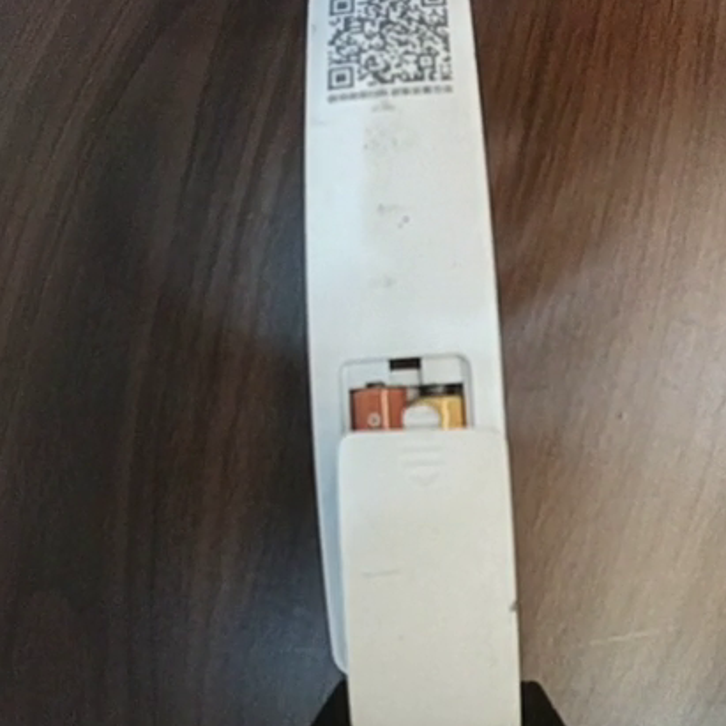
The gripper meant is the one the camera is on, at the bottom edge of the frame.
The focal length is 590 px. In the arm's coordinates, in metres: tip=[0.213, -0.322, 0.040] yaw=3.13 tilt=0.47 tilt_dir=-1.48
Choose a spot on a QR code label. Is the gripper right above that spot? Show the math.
QR code label: pixel (387, 45)
Going straight down, the gripper lands at: (438, 706)
Gap right in the picture: about -0.010 m
Gap up in the picture: about 0.126 m
Picture right, in the arm's axes = (cos(yaw), sin(yaw)) = (cos(3.13), sin(3.13)) = (-1.000, 0.012)
Picture up, in the arm's axes = (-sin(yaw), cos(yaw)) = (-0.012, -1.000)
Move = gap right * picture right + gap up * picture up = -0.010 * (-1.000, 0.012) + 0.126 * (-0.012, -1.000) = (0.008, -0.126) m
New position = tip + move = (0.213, -0.322) + (0.008, -0.126) = (0.221, -0.448) m
Length of the move = sqrt(0.008^2 + (-0.126)^2) = 0.126 m
Lined up (within 0.02 m)? 0.126 >= 0.02, so no
